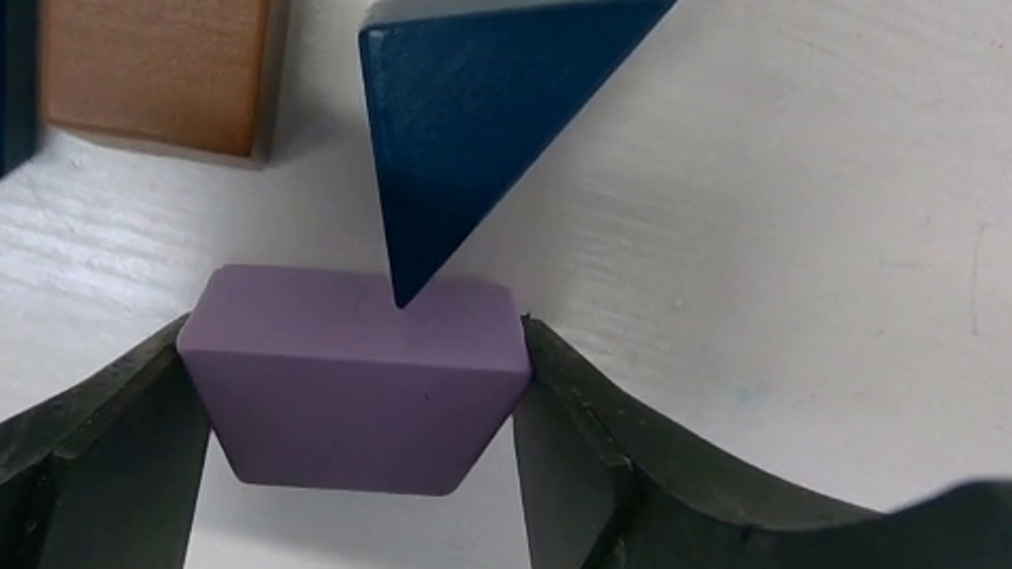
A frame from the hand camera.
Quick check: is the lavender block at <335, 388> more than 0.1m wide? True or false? False.
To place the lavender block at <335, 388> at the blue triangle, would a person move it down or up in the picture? up
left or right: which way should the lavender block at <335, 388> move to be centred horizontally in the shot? right
